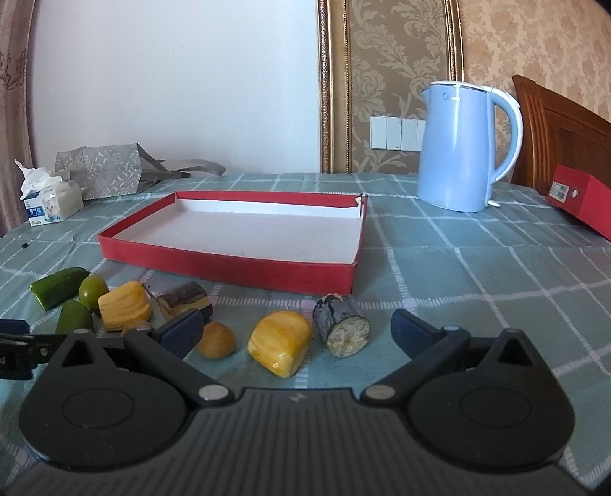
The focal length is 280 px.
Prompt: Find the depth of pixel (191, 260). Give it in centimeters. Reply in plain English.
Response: The range from the camera to pixel (191, 260) is 26cm.

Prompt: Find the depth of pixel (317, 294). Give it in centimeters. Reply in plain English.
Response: The range from the camera to pixel (317, 294) is 25cm.

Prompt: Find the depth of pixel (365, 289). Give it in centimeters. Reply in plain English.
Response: The range from the camera to pixel (365, 289) is 26cm.

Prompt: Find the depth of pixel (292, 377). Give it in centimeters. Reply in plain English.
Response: The range from the camera to pixel (292, 377) is 17cm.

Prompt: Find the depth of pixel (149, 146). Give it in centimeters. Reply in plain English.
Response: The range from the camera to pixel (149, 146) is 82cm.

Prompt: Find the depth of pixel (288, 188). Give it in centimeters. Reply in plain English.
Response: The range from the camera to pixel (288, 188) is 56cm.

